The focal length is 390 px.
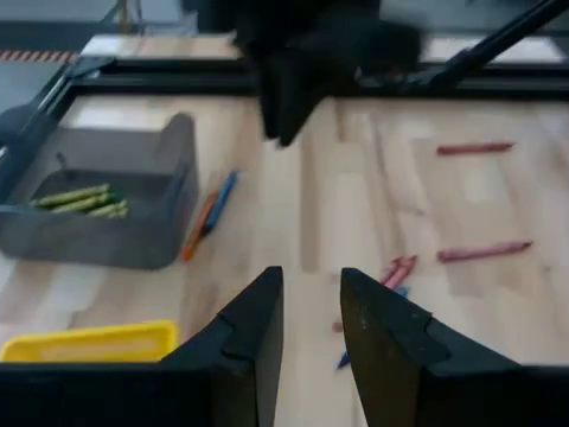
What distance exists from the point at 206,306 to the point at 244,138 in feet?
0.743

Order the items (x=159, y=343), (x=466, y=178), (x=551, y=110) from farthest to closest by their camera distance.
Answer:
(x=551, y=110)
(x=466, y=178)
(x=159, y=343)

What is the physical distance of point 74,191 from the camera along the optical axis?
0.413 m

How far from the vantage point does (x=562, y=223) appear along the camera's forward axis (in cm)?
38.2

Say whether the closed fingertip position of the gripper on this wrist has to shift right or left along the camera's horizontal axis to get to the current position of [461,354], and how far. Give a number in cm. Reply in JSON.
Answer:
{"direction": "right", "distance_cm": 2.0}

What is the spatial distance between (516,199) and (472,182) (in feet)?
0.151

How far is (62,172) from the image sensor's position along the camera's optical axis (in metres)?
0.429

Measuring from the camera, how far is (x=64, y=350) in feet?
0.830

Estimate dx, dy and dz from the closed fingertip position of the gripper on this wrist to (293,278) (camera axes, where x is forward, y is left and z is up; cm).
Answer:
(23.1, 0.1, -3.7)

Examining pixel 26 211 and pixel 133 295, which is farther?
pixel 133 295

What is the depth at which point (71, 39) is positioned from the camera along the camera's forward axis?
2.436 m

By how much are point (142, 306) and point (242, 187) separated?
159mm

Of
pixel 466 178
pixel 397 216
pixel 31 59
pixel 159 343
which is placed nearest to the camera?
pixel 159 343

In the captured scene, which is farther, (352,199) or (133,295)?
(352,199)

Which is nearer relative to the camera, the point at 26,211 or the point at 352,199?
the point at 26,211

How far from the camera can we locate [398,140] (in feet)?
1.531

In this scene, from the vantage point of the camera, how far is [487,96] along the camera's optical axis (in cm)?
51.8

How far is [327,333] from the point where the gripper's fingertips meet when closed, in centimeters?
21.3

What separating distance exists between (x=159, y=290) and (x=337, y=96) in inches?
13.68

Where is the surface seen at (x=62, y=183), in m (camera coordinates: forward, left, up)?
(0.420, 0.247, 0.034)

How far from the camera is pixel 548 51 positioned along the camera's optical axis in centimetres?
59.6

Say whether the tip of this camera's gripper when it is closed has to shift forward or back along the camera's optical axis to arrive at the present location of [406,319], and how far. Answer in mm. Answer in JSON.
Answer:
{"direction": "back", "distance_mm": 36}

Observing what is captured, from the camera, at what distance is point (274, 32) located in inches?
10.00

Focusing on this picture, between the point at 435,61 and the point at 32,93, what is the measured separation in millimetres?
2227

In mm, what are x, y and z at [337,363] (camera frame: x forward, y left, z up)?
(291, -40, -114)

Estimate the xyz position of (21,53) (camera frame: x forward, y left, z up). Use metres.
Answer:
(2.324, 1.619, 0.983)

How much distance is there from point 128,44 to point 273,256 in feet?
1.538
